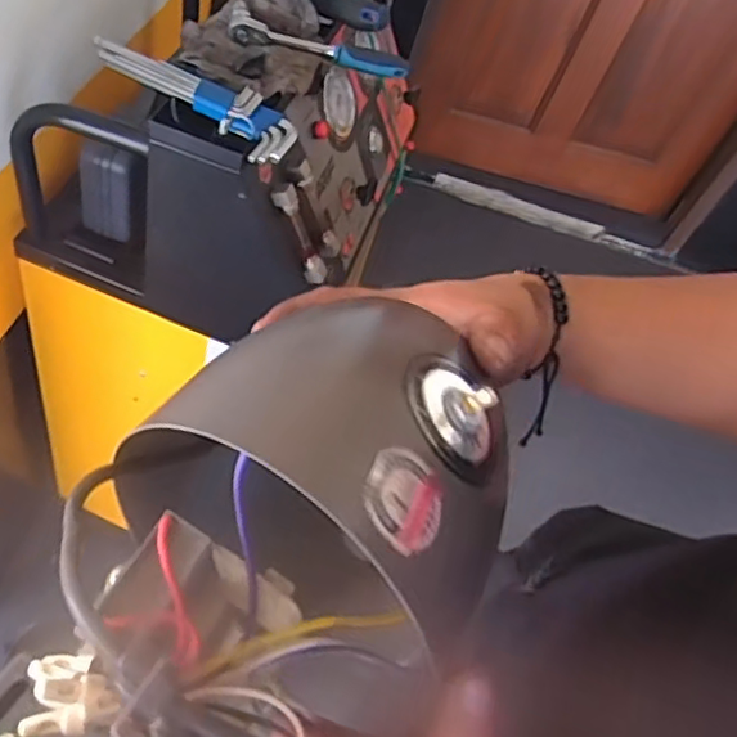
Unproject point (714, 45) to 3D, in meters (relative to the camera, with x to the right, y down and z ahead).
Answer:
(0.798, -0.760, 1.770)

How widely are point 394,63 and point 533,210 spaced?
55.96 inches

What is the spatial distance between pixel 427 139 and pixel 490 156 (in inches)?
7.10

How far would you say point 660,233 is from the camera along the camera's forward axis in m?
2.045

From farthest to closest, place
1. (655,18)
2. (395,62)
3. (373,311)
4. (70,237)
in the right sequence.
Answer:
(655,18) → (70,237) → (395,62) → (373,311)

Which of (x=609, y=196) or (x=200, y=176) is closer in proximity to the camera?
(x=200, y=176)

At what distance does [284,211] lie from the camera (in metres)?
0.671

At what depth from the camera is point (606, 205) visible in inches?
81.98

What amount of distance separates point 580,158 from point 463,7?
1.763ft

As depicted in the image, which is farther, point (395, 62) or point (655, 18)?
point (655, 18)

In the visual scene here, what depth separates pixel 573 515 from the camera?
72.2 centimetres

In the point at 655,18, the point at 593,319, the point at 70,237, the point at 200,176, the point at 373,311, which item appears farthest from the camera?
the point at 655,18

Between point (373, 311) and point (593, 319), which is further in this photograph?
point (593, 319)

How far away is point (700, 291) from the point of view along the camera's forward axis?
0.459m

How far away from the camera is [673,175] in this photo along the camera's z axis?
201.1cm

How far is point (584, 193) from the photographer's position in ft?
6.757

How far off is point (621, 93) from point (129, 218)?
4.979ft

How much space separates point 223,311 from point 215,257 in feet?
0.256

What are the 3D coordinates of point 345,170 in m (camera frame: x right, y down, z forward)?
(-0.025, -0.221, 0.805)

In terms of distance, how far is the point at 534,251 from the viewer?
2116 millimetres

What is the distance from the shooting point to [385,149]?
0.888m

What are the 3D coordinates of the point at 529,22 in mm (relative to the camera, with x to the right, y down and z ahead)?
(391, -842, 1763)

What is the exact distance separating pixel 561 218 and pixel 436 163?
36.1cm
